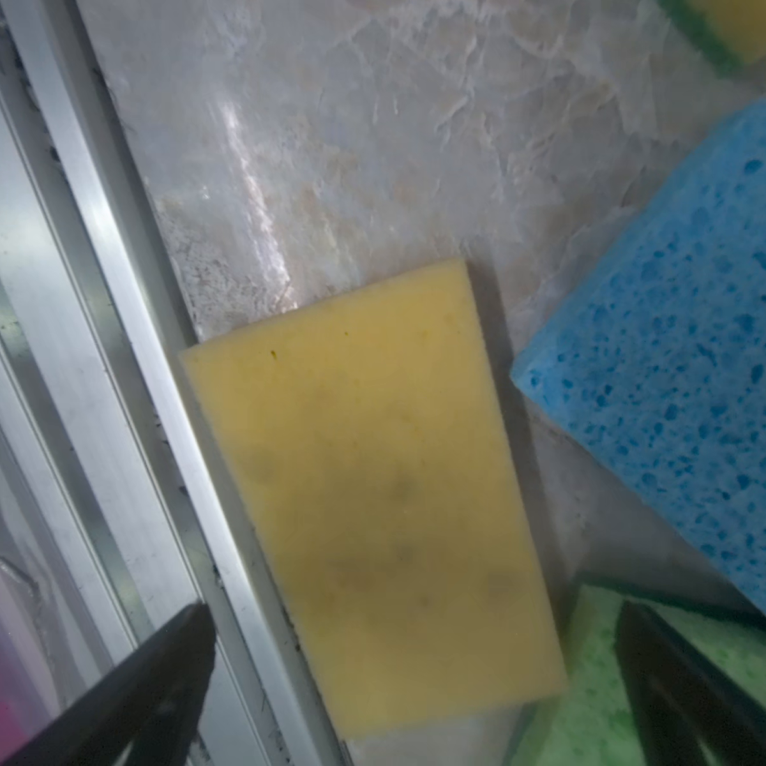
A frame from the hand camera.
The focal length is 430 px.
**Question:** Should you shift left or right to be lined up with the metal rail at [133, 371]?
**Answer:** left

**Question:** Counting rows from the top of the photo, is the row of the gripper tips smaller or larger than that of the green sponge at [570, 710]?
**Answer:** smaller

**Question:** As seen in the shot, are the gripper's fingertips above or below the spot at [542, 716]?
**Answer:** above

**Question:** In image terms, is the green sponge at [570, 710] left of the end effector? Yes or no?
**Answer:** no

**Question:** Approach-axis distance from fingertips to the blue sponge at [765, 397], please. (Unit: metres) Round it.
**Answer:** about 0.03 metres

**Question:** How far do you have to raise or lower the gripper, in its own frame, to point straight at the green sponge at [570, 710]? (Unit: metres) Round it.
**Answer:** down by 0.05 metres

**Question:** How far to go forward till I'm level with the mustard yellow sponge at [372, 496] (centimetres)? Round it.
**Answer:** about 3 centimetres

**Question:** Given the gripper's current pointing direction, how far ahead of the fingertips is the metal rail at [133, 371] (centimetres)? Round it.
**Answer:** about 5 centimetres

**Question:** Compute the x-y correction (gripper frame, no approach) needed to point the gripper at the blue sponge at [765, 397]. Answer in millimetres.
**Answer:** right by 87 millimetres / up by 36 millimetres

